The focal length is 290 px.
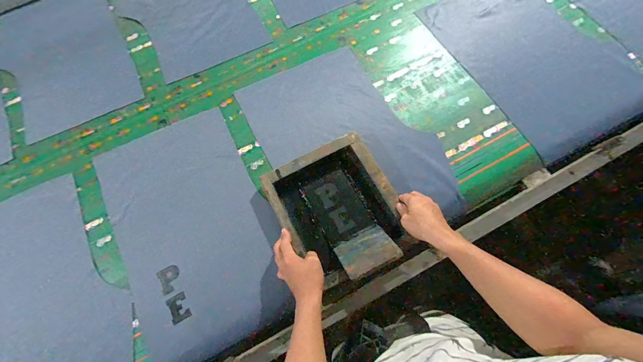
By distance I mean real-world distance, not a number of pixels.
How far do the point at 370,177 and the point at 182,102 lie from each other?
541mm

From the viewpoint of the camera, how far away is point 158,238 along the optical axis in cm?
66.8

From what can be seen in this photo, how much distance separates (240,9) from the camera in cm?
91.4

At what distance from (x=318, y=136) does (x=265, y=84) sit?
213 mm

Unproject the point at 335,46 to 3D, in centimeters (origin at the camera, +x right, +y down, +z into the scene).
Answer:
(4.1, -37.9, 82.8)

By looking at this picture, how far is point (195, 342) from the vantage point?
58.6 cm

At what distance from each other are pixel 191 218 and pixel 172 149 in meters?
0.198

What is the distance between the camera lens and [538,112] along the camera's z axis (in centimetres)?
75.8

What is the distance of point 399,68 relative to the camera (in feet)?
2.579

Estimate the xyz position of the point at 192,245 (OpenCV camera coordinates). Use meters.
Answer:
(-0.291, 0.144, 0.658)

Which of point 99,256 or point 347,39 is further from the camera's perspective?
point 347,39

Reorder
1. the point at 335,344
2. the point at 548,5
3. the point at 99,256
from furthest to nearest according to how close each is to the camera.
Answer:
the point at 548,5
the point at 99,256
the point at 335,344

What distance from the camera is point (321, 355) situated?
467mm

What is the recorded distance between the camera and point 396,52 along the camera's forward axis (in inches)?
31.67

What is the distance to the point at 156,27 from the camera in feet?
2.932

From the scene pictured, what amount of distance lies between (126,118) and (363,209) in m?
0.675

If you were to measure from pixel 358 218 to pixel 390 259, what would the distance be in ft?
0.456

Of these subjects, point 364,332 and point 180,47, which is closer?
point 364,332

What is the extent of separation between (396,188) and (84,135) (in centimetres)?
82.1

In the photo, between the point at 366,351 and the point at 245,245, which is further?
the point at 245,245

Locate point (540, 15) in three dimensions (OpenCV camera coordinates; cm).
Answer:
(61.9, -46.9, 82.9)

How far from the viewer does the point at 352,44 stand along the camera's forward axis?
82.9 cm

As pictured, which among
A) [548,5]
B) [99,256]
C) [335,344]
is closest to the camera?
[335,344]
